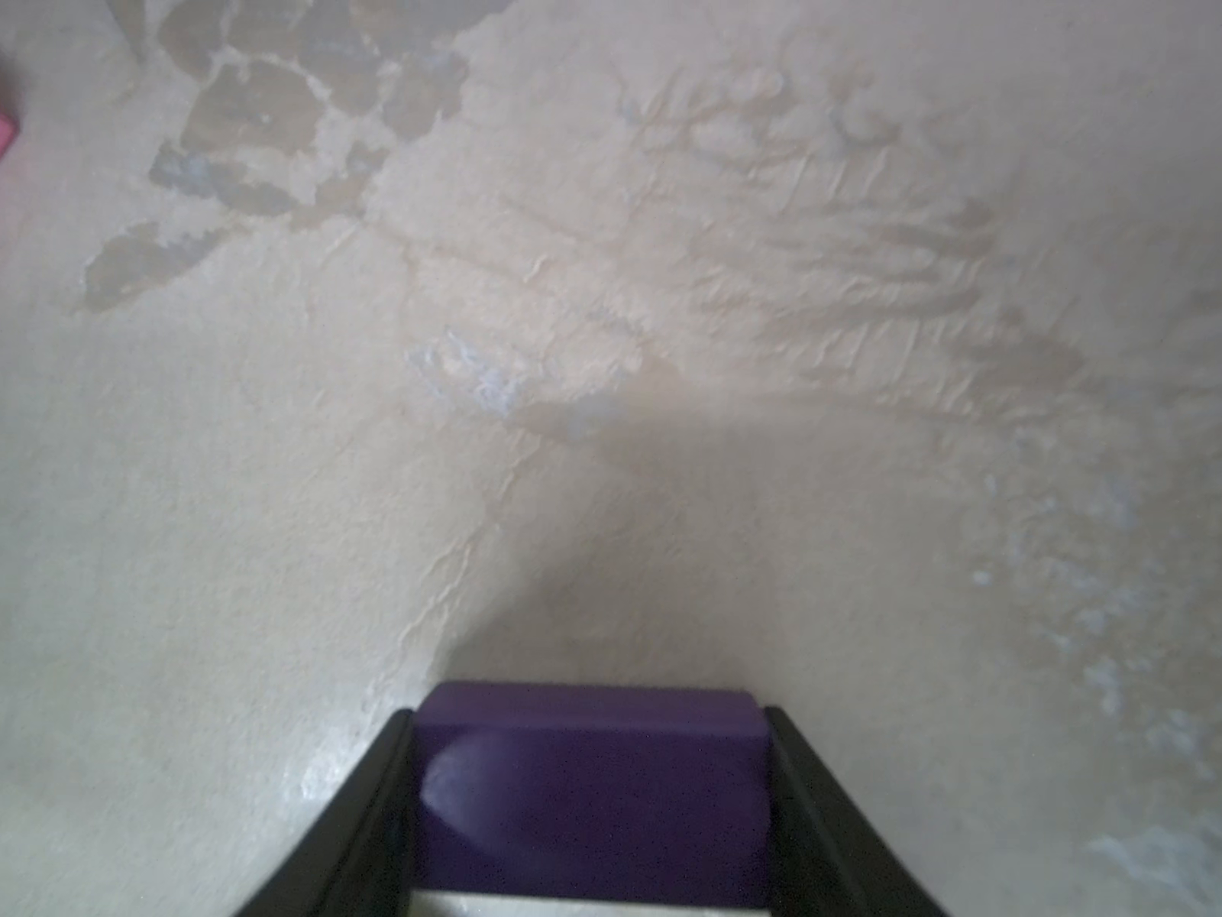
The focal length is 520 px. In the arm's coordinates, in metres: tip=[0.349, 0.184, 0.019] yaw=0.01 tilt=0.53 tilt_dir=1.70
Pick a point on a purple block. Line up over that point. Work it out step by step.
Purple block: at (596, 794)
Spot straight below the gripper: (598, 748)
Error right in the picture ~ 0.001 m
Error up in the picture ~ -0.002 m
Picture right, in the arm's axes = (cos(yaw), sin(yaw)) = (cos(0.01), sin(0.01)) = (1.000, 0.010)
Picture up, in the arm's axes = (-sin(yaw), cos(yaw)) = (-0.010, 1.000)
Move = error right * picture right + error up * picture up = 0.001 * (1.000, 0.010) + (-0.002) * (-0.010, 1.000) = (0.001, -0.002) m
Target = tip + move = (0.349, 0.184) + (0.001, -0.002) = (0.350, 0.182) m
Distance to move = sqrt(0.001**2 + (-0.002)**2) = 0.002 m
Lined up before the move (within 0.02 m)? 0.002 < 0.02, so yes
